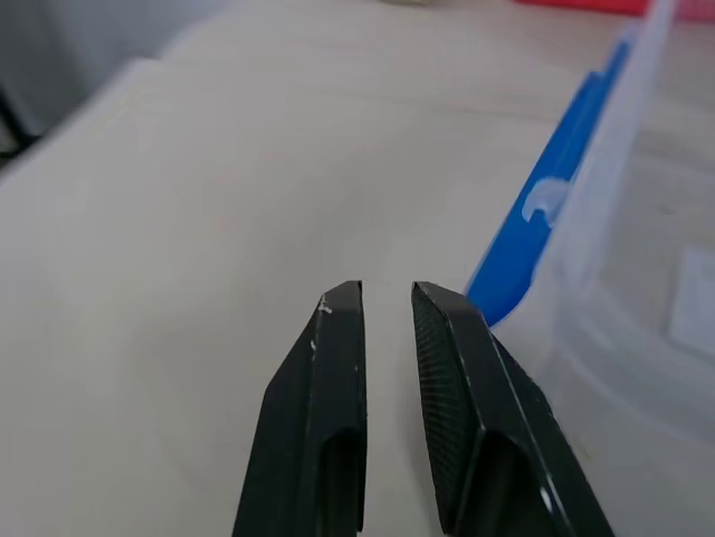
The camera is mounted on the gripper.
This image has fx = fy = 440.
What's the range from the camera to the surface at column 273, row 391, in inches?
2.5 inches
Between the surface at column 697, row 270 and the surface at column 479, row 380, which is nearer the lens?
The surface at column 479, row 380
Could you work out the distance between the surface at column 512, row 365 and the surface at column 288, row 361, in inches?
1.3 inches
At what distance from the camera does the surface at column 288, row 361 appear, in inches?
2.7 inches
